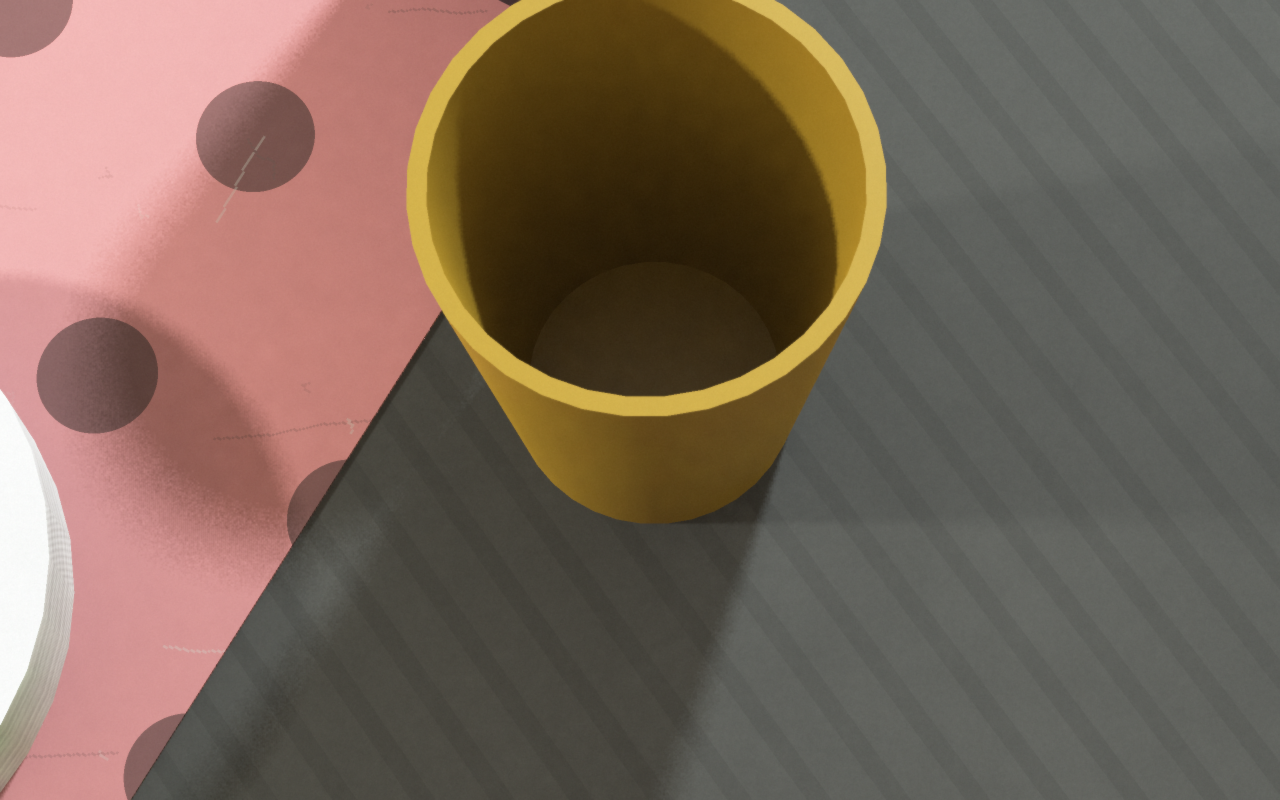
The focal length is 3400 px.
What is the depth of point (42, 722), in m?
0.582
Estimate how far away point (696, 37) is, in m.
0.527
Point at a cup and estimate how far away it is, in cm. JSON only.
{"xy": [648, 235], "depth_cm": 59.2}
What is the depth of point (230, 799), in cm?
57.8
